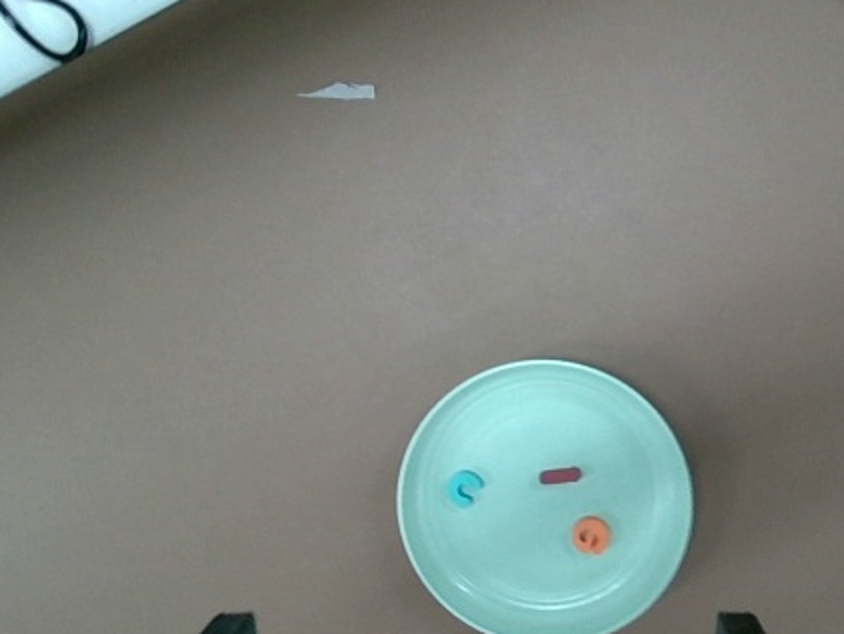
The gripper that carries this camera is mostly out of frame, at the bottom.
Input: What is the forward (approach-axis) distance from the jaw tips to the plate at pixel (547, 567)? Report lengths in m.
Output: 0.365 m
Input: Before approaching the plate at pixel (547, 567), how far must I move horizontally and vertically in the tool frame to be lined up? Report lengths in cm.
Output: right by 1.6 cm, down by 13.0 cm
